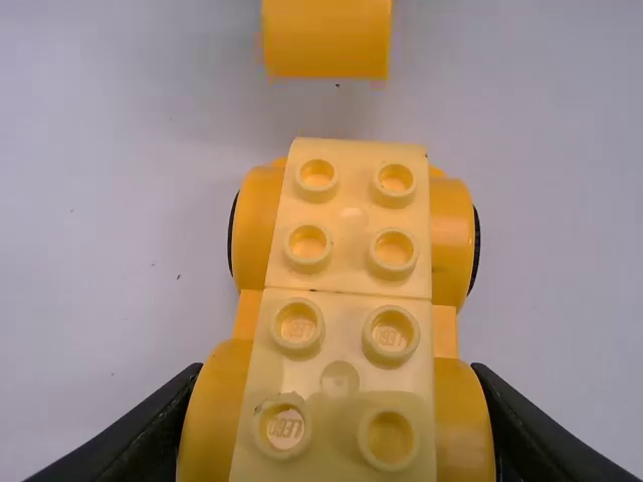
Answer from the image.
Image up/down needed from the tool axis for the car at [352, 241] = Up
the car at [352, 241] side-to-side offset from the fingertips = Right by 4 mm
